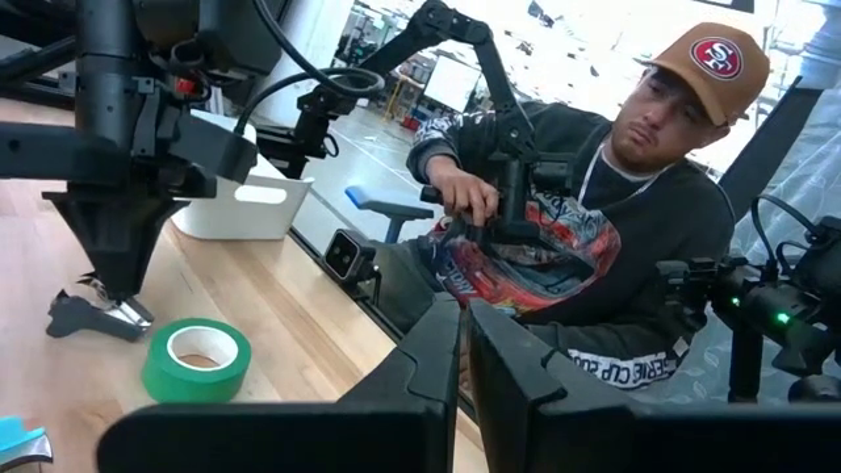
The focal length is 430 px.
**Question:** Lateral shift needed to align the end effector with the green tape?
**Answer:** Left: 0.170 m.

**Question:** What is the depth gap between the gripper fingertips and the green tape, along the approach direction only?
**Answer:** Roughly 0.155 m.

